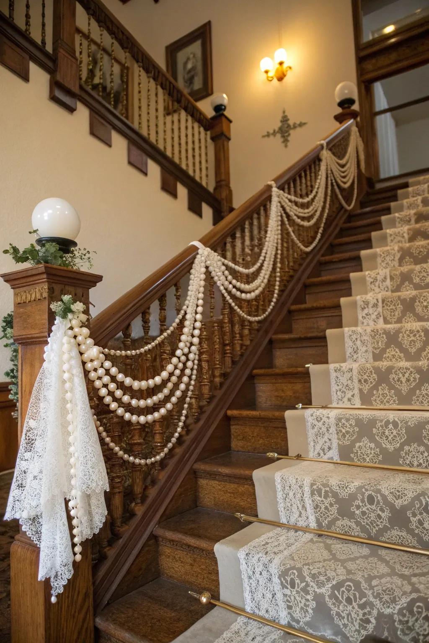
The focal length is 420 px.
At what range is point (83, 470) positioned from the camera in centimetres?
109

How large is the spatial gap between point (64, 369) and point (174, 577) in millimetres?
807

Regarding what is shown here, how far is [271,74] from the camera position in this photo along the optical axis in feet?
16.1

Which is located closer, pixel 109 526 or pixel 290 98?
pixel 109 526

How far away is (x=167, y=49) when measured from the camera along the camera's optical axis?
5.73 metres

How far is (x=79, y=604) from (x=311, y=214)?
7.90 ft

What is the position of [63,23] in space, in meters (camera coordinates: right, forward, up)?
(-0.96, 2.68, 1.90)

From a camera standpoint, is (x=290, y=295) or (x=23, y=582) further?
(x=290, y=295)

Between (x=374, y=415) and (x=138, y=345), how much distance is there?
1684 millimetres

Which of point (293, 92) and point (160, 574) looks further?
point (293, 92)

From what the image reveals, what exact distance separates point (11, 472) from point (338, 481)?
219 centimetres

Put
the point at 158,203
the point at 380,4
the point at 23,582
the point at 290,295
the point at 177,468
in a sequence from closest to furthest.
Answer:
the point at 23,582
the point at 177,468
the point at 290,295
the point at 158,203
the point at 380,4

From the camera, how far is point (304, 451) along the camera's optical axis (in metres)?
1.58

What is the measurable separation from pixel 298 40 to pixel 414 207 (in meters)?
3.04

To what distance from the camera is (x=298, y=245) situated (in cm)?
260

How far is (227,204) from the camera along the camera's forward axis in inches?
166

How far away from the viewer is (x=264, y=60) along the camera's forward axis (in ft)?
15.7

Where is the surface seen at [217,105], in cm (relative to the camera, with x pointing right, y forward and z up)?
(3, 418, 214)

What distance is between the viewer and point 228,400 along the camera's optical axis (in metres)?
1.86

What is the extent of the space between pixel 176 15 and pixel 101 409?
243 inches

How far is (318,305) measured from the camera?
7.58 feet

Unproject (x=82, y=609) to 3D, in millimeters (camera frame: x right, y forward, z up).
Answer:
(-362, 1158, -792)

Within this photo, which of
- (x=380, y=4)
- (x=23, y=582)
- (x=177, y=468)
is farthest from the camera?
(x=380, y=4)
